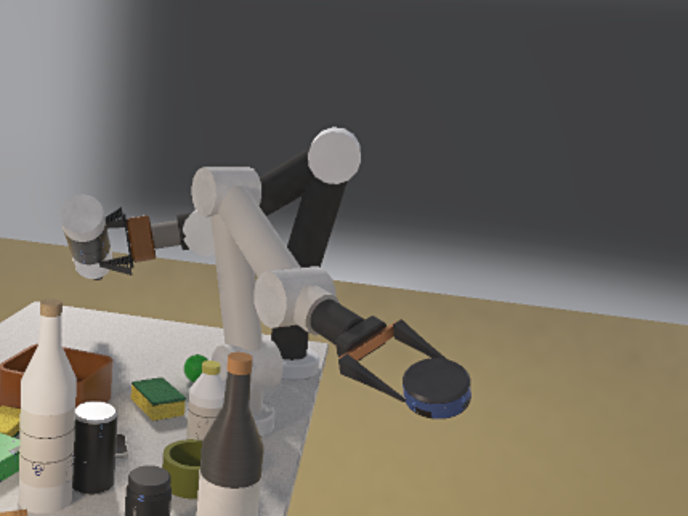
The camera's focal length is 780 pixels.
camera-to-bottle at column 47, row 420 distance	1040 mm.
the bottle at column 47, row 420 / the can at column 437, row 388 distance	524 mm.
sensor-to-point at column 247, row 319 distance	1373 mm.
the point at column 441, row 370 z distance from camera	1050 mm.
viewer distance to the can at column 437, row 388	1024 mm.
